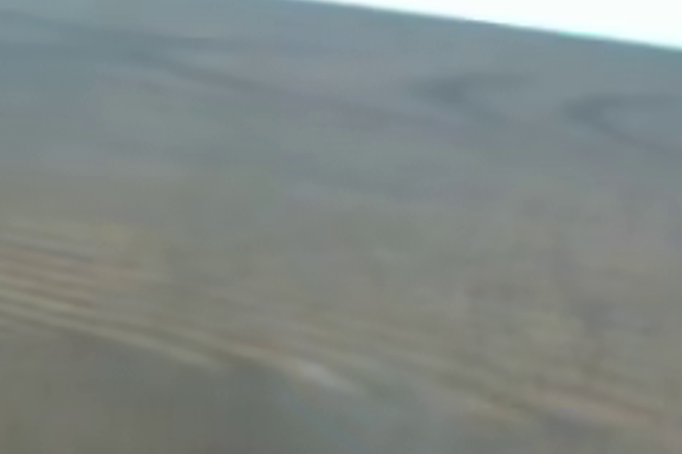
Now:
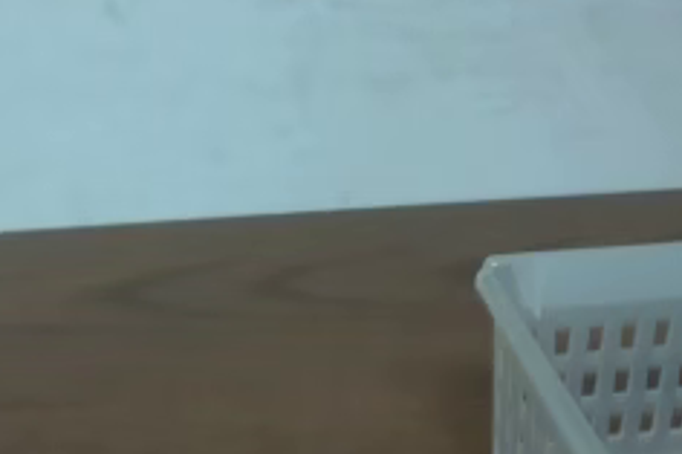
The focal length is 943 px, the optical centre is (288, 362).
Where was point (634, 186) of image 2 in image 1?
out of view
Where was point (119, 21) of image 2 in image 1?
out of view
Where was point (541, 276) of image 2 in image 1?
out of view
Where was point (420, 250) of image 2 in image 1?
out of view
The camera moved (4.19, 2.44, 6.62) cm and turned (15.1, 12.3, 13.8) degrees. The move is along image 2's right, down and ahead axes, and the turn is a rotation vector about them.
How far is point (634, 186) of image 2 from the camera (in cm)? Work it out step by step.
In image 1: out of view, so can't triangulate
Depth ≈ 62.6 cm
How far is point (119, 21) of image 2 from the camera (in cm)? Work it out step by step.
In image 1: out of view, so can't triangulate
Depth ≈ 53.4 cm
